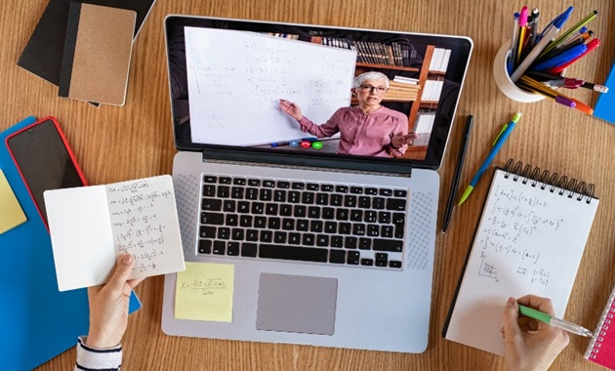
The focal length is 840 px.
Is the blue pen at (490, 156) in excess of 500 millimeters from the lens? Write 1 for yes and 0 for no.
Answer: 1
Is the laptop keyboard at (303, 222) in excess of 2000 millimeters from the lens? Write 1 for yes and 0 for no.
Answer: 0
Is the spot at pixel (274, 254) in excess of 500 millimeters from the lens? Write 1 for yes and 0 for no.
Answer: 1
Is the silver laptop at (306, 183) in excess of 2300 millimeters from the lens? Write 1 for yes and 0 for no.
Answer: 0
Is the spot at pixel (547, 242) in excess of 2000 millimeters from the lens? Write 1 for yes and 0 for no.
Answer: 0
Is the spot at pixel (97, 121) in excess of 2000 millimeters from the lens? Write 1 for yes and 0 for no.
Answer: 0
